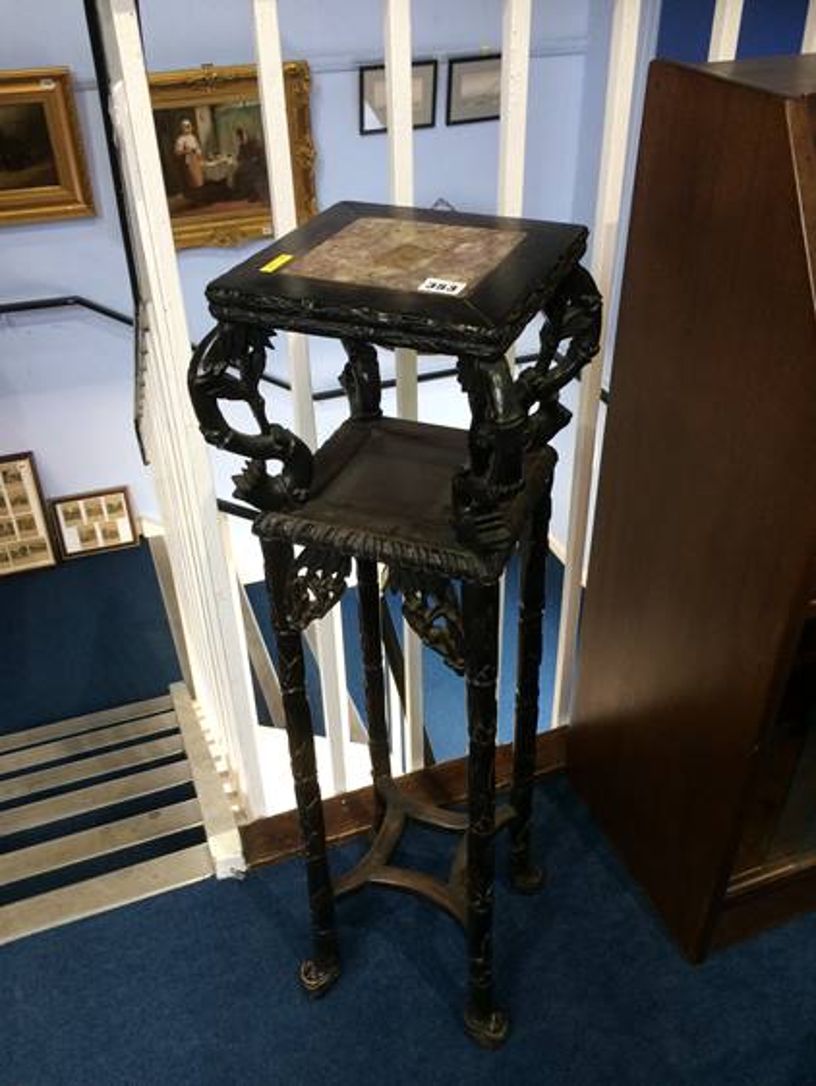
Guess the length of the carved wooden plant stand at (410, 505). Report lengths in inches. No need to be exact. 35in
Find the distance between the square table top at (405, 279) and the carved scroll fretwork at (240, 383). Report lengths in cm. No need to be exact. 21cm
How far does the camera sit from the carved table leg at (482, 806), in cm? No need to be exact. 171cm
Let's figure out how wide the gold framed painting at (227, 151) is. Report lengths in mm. 468mm
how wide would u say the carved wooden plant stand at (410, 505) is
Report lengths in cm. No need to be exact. 33cm
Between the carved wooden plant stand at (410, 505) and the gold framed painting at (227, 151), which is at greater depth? The gold framed painting
